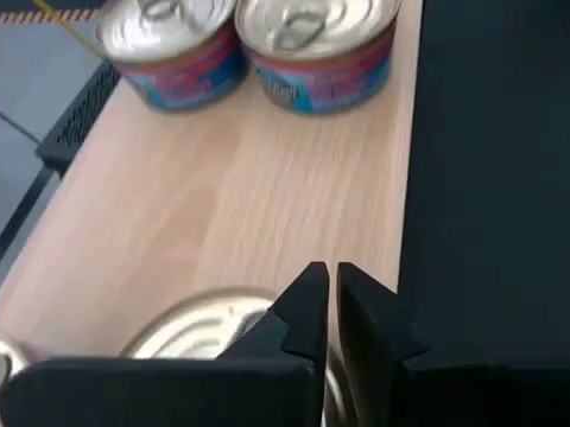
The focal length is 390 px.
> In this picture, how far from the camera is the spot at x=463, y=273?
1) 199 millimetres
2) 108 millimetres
1
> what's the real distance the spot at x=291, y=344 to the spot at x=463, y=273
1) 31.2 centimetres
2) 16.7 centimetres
2
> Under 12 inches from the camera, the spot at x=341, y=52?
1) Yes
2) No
1
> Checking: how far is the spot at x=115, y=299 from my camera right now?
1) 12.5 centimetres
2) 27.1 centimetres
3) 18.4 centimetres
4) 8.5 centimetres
3
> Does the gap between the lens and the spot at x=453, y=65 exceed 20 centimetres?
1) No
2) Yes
2
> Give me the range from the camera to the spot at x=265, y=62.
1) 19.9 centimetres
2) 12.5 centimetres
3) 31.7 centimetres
1
